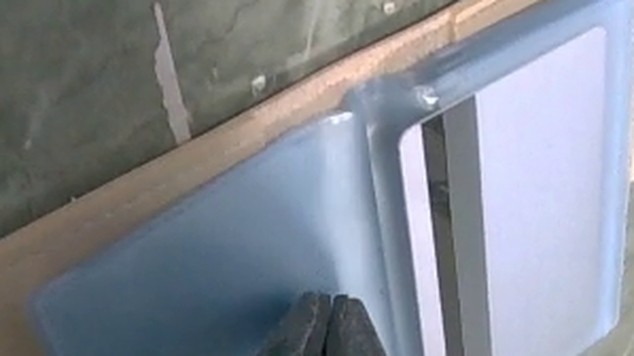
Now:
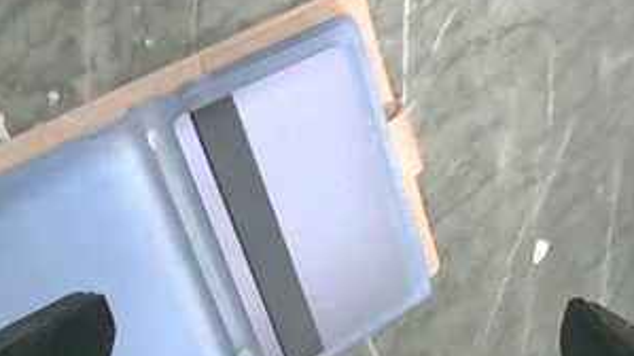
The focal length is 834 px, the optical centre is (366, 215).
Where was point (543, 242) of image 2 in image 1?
out of view
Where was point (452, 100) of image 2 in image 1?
out of view
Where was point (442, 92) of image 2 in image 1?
out of view
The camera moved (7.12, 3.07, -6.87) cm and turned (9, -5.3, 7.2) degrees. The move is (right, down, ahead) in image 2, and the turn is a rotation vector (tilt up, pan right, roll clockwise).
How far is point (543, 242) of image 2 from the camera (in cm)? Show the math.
In image 1: out of view, so can't triangulate
Depth ≈ 33.7 cm
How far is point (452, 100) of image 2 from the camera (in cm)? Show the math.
In image 1: out of view, so can't triangulate
Depth ≈ 29.0 cm
